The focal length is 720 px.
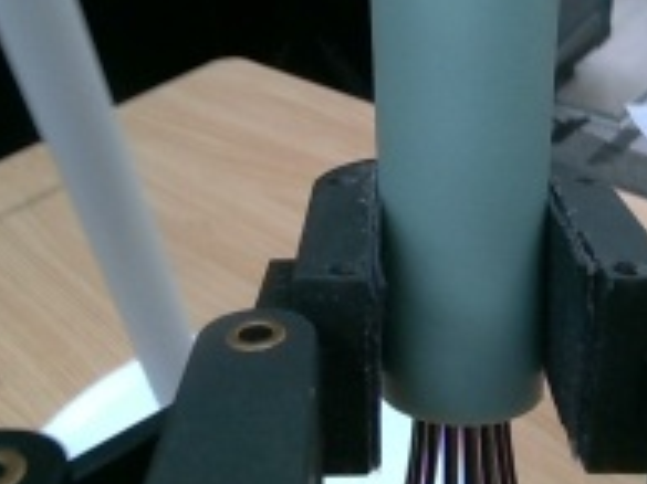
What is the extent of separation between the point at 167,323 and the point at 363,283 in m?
0.175

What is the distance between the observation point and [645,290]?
2.78 inches

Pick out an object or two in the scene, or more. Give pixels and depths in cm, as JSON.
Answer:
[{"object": "handle", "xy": [466, 101], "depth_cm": 8.1}]

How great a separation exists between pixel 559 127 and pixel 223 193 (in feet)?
4.681

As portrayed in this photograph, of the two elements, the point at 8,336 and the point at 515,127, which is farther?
the point at 8,336

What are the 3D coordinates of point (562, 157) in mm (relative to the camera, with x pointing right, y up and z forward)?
(567, 200, 1648)

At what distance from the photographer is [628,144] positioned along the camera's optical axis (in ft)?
5.414

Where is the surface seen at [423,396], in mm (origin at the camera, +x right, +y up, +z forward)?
(13, -20, 94)

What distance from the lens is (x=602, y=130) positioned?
170.8cm

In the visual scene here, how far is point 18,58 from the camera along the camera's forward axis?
7.11 inches

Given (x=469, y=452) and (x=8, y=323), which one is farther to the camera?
(x=8, y=323)

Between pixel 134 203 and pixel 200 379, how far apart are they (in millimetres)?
155

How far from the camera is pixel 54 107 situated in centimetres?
18.7

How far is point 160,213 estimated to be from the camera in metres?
0.511

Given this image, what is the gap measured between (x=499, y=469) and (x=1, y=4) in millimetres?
150

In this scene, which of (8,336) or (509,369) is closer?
(509,369)

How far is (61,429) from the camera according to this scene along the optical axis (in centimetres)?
36.1

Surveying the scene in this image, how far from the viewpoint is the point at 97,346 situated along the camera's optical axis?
417mm
